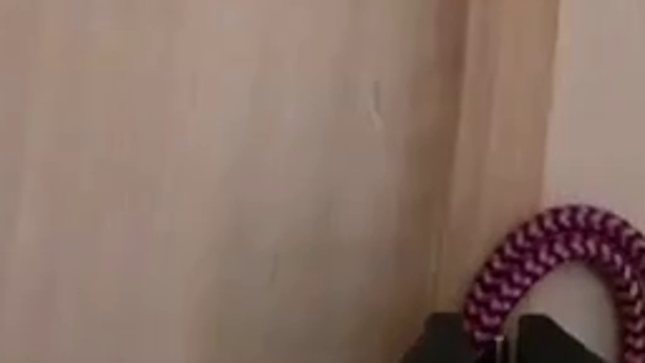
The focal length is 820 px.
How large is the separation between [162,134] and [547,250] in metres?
0.053

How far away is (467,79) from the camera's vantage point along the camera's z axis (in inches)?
4.40

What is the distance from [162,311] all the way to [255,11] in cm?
4.2

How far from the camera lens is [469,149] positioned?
0.361 feet

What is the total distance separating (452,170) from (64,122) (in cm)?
5.1

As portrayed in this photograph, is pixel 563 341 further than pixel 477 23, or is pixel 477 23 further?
pixel 477 23

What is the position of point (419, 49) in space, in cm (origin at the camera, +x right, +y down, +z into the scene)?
(1.4, -1.8, 11.2)

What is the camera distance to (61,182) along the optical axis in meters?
0.108

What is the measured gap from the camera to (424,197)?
109 millimetres

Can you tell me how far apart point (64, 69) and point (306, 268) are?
0.041 metres

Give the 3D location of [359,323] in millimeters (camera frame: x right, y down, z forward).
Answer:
(5, 19, 106)

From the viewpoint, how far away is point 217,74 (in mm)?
111

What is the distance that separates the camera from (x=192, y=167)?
109mm

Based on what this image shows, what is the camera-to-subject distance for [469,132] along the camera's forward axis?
11.1cm

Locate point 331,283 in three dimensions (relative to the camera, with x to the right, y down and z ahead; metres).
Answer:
(0.001, 0.013, 0.107)

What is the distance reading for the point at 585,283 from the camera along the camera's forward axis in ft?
0.350

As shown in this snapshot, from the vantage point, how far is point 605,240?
0.106m
